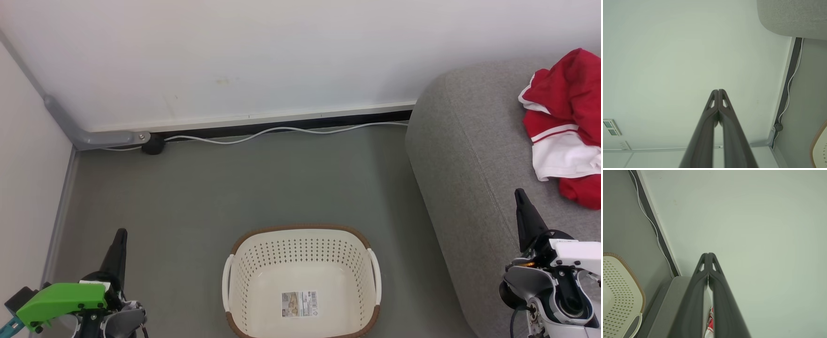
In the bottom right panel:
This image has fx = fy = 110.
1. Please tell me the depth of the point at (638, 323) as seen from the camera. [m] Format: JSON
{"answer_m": 0.375}
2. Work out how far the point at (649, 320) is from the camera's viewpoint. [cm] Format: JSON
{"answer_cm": 53.4}
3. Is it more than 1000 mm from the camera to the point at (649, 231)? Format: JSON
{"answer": false}
